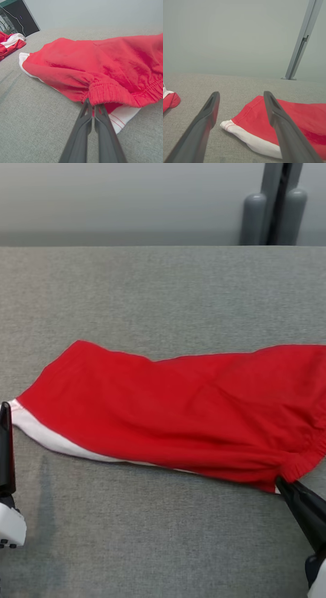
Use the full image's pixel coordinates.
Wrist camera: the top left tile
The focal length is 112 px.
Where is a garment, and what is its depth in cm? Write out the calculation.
Pixel: (128, 60)
Edge pixels: (126, 36), (133, 115)
Size in pixels = sqrt((133 - 126)^2 + (115 - 36)^2) = 79 px
True size: about 9.9 cm
Depth = focal length * true size / size in pixels = 112 * 9.9 / 79 = 14.0 cm
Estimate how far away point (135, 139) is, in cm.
12.1
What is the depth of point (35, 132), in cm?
16.4
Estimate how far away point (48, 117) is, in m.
0.172
